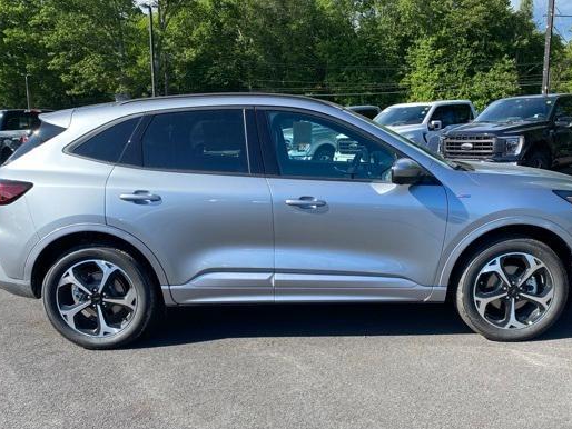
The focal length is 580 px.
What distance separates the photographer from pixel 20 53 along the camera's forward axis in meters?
42.8

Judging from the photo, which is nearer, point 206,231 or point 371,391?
point 371,391

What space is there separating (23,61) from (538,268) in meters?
45.4

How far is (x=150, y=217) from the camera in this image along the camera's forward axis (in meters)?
3.96

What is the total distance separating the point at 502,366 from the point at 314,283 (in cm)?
134

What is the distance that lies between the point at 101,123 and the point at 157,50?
40286 millimetres

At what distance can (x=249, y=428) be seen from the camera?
3.02 meters

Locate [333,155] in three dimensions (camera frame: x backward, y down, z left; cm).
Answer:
(-406, -42, -33)

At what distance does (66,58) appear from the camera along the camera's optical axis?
40691 mm

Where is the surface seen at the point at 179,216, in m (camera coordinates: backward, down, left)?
(-3.94, 0.01, 0.71)

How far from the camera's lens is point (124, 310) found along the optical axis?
416 centimetres

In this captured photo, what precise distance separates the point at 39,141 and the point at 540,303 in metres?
3.76

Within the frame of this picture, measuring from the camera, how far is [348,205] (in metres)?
3.88

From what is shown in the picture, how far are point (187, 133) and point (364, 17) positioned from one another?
60.4m

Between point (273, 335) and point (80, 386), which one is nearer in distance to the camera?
point (80, 386)

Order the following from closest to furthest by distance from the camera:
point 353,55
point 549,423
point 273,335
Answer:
point 549,423, point 273,335, point 353,55

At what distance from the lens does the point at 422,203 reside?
389cm

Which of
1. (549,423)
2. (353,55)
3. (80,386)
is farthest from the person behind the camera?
(353,55)

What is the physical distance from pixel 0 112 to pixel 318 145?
14.5 m

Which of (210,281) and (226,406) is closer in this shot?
(226,406)

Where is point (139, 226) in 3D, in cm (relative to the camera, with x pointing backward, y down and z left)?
(-397, 8, 99)

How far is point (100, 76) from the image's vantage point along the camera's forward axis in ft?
134

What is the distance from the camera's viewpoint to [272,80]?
2174 inches
